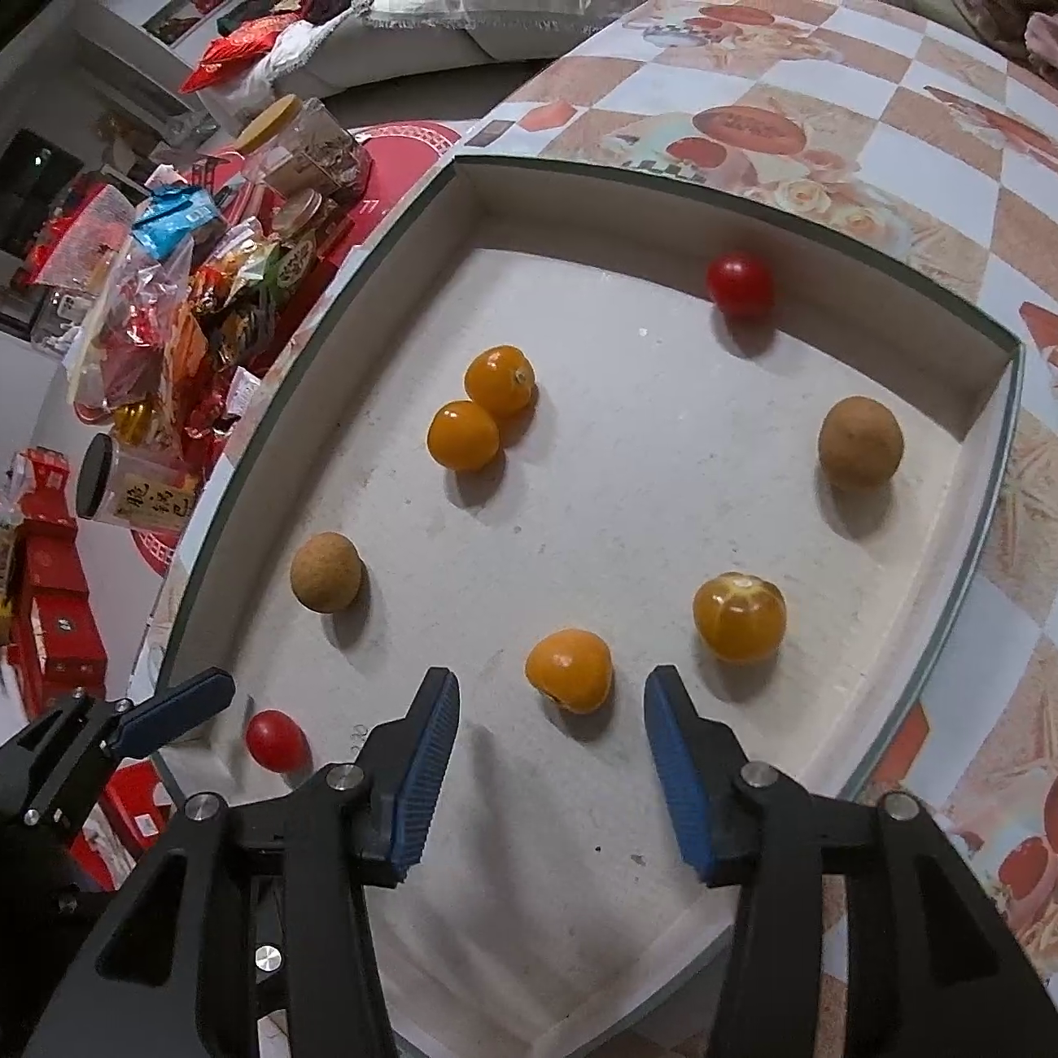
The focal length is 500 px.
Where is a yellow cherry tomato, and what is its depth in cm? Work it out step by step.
Position in the image: (740, 611)
Opposite edges: (739, 572), (739, 662)
Apparent size = 662 − 572 = 90 px
Actual size ≈ 2.1 cm
Distance from the camera = focal length × actual size ÷ apparent size = 500 × 2.1 ÷ 90 = 11.7 cm
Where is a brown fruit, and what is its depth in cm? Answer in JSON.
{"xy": [862, 446], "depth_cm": 10.4}
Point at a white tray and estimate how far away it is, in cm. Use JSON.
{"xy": [663, 465], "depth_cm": 14.0}
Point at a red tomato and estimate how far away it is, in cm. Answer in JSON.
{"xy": [274, 740], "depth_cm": 15.1}
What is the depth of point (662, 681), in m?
0.109
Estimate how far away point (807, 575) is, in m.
0.123
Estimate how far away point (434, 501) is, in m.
0.162
